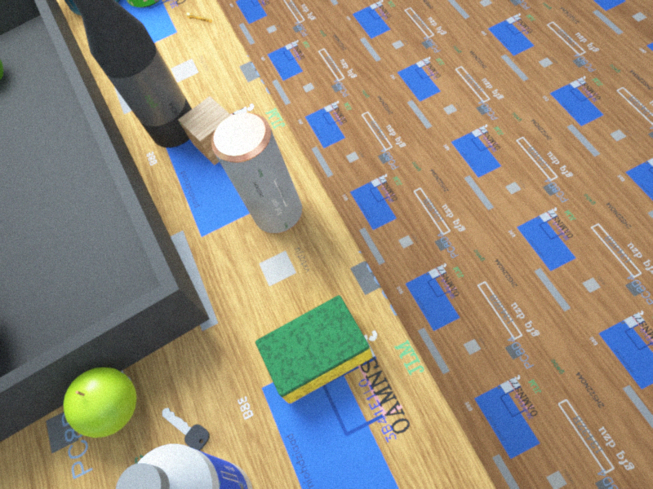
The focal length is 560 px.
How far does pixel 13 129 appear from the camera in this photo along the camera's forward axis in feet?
2.38

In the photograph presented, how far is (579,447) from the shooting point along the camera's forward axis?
42.79 inches

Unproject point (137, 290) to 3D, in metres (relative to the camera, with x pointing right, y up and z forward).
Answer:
(-0.195, -0.048, 0.577)

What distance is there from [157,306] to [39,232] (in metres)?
0.24

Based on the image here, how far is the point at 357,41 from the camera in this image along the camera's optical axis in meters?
1.70

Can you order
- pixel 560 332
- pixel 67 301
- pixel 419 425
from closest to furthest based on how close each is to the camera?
1. pixel 419 425
2. pixel 67 301
3. pixel 560 332

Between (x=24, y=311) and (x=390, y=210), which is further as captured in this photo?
(x=390, y=210)

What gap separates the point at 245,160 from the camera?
1.538 ft

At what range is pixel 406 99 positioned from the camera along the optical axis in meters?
1.56

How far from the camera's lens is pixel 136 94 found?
586 mm

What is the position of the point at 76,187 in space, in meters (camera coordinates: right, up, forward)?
(-0.294, 0.067, 0.658)

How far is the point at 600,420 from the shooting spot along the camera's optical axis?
110.1 centimetres

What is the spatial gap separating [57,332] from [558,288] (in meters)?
1.03

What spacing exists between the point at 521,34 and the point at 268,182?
1.37 m

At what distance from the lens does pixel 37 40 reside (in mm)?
803

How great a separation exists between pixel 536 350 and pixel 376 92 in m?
0.83

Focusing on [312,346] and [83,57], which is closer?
[312,346]

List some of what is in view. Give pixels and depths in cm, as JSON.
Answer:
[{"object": "key", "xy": [189, 432], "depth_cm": 49.9}, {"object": "cube", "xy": [204, 125], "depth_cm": 61.1}, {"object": "can", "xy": [258, 171], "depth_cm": 48.5}, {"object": "sponge", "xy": [313, 350], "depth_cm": 48.2}]
